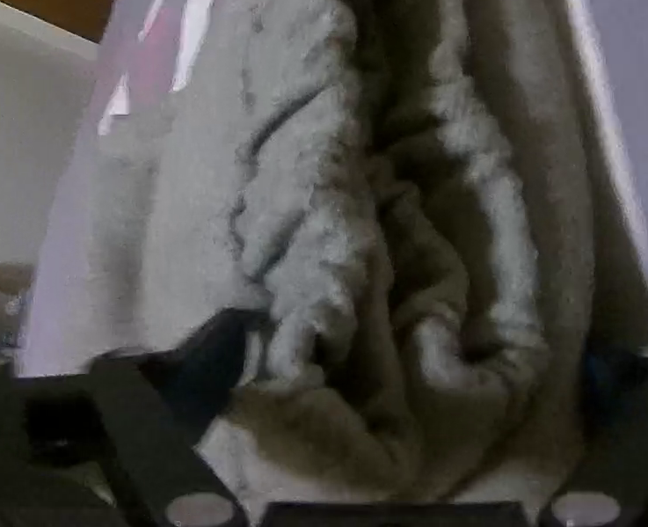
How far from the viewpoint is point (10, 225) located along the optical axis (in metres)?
2.230

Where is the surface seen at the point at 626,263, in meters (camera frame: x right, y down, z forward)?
(0.050, 0.001, 0.102)

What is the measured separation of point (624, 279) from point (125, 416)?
79mm

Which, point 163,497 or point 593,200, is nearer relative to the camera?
point 163,497

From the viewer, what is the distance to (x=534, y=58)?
12.4 centimetres

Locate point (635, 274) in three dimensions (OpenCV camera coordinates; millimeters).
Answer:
(51, 3, 101)

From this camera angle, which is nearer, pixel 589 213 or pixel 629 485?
pixel 629 485

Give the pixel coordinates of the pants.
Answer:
(378,101)

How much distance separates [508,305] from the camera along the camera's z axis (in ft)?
0.347

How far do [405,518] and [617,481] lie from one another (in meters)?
0.022

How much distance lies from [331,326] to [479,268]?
0.092 ft

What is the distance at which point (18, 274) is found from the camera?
219.2 cm

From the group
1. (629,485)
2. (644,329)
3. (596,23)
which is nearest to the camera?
(629,485)

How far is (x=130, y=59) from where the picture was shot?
65.2cm

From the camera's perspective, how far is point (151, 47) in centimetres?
57.9

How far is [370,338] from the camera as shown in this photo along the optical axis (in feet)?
0.352

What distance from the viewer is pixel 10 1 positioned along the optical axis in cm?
234.2
